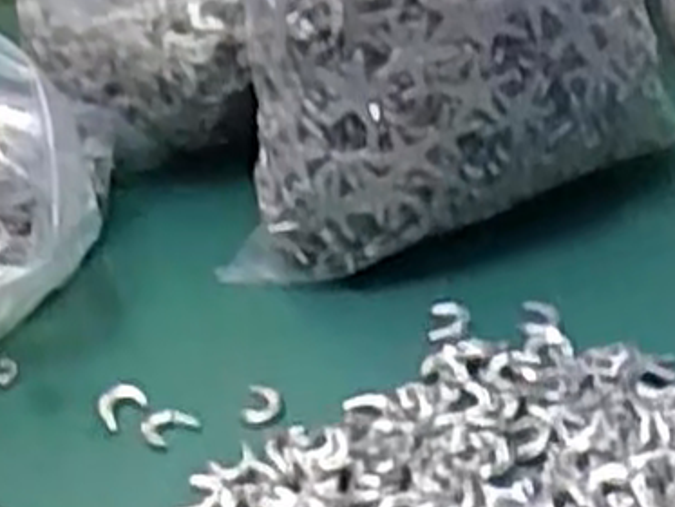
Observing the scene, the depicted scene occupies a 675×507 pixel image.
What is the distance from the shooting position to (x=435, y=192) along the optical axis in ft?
1.680

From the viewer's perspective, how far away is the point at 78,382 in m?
0.515

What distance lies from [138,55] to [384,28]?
0.127 meters

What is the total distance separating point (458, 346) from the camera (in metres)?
0.496

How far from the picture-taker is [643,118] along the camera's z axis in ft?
1.750

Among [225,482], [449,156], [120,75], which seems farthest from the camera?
[120,75]

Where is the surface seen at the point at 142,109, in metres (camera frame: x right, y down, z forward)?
(-0.081, -0.059, 0.579)

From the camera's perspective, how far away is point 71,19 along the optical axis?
0.590m

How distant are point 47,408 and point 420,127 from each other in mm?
165

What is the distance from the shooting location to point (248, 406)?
0.489 meters

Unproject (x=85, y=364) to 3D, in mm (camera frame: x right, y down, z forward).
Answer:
(-93, 41, 521)

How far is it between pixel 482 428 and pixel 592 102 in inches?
5.08

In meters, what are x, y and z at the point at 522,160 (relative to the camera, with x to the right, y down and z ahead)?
(0.067, -0.034, 0.516)

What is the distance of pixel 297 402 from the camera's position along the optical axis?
0.488 m

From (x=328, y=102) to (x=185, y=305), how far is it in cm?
10.6

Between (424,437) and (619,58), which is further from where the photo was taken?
(619,58)

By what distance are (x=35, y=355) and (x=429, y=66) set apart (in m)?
0.186

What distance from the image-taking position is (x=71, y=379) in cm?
51.6

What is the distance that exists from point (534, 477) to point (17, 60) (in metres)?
0.249

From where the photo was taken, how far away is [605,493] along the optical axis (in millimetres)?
424

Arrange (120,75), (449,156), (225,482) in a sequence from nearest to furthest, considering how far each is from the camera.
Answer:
(225,482) < (449,156) < (120,75)

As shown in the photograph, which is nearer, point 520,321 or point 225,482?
point 225,482

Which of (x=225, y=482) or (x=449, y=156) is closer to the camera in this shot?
(x=225, y=482)
